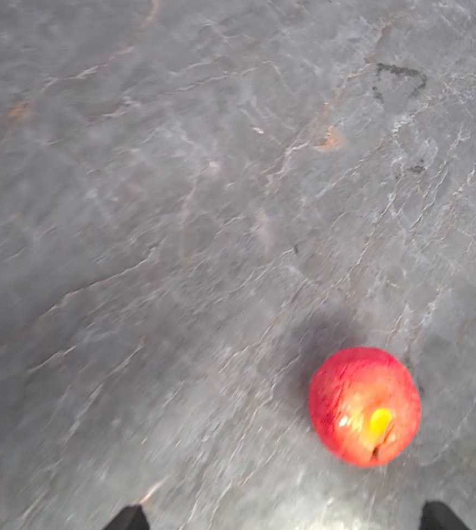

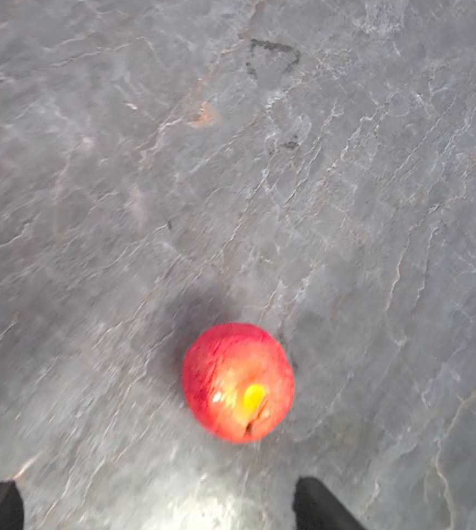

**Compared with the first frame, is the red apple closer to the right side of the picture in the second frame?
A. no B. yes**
A

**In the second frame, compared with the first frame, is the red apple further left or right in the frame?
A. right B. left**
B

